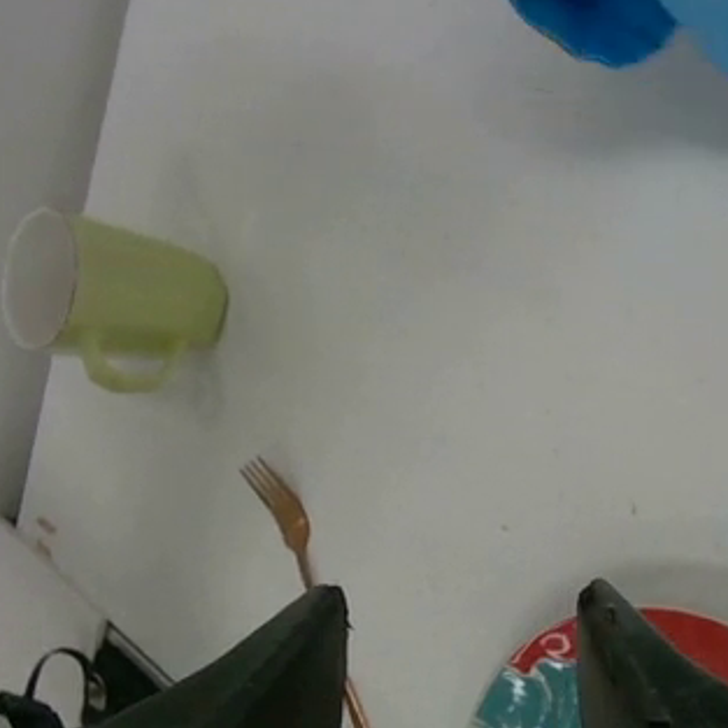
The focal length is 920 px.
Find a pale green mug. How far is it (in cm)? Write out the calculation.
Pixel: (98, 291)
Endpoints: (88, 373), (132, 231)
Apparent size = √((132 - 88)² + (373 - 231)²) = 149 px
True size ≈ 8.9 cm
Distance from the camera = focal length × true size / apparent size = 920 × 8.9 / 149 = 55.0 cm
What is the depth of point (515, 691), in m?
0.43
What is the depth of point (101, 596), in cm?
68.6
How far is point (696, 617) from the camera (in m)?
0.37
